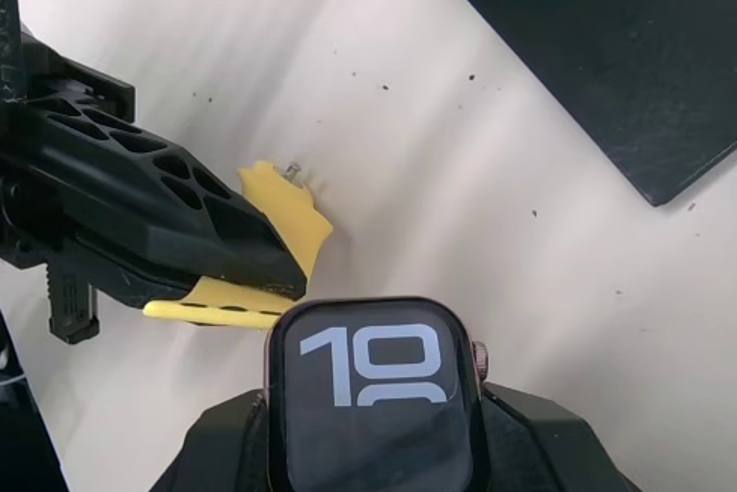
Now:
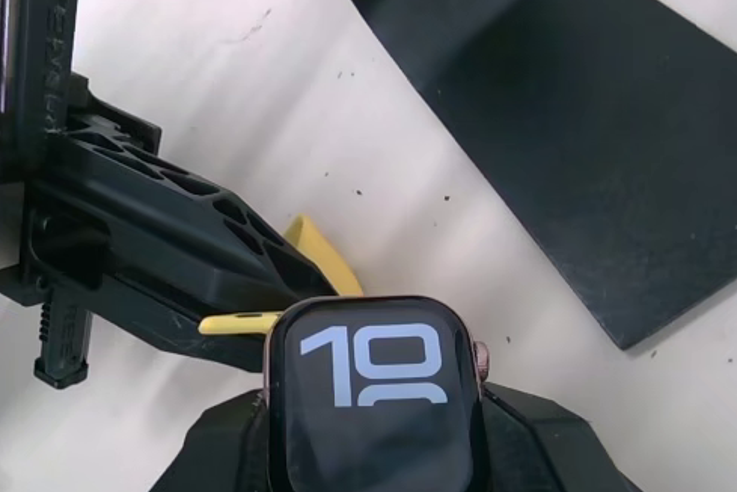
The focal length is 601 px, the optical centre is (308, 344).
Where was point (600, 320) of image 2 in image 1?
[632, 177]
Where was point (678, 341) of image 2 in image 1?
[721, 189]
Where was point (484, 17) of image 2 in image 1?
out of view
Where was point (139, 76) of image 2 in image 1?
[174, 11]
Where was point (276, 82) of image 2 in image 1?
out of view
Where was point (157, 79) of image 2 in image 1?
[191, 11]
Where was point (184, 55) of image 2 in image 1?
out of view
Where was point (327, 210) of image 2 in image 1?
[355, 111]
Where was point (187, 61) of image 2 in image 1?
out of view
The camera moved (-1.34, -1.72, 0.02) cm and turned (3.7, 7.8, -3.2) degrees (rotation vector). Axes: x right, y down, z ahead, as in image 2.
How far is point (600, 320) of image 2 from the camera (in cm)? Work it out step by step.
Match in image 1: (632, 177)
Lens distortion: small
Without the rotation = (632, 177) rotated by (-3.7, -7.8, 3.2) degrees = (536, 242)
Parallax in y = 242 - 320 = -78 px
Pixels from centre = 242 - 344 = -102 px
Depth = (focal length * move down - pixels from centre * move ahead) / parallax = (601 * (-1.72) - (-102) * 0.02) / (-78) = (-1033.72 - (-2.04)) / (-78) = -1031.68 / (-78) = 13.2 cm
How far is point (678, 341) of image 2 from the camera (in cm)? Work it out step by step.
Match in image 1: (721, 189)
Lens distortion: small
Without the rotation = (721, 189) rotated by (-3.7, -7.8, 3.2) degrees = (612, 259)
Parallax in y = 259 - 341 = -82 px
Pixels from centre = 259 - 344 = -85 px
Depth = (focal length * move down - pixels from centre * move ahead) / parallax = (601 * (-1.72) - (-85) * 0.02) / (-82) = (-1033.72 - (-1.7)) / (-82) = -1032.02 / (-82) = 12.6 cm
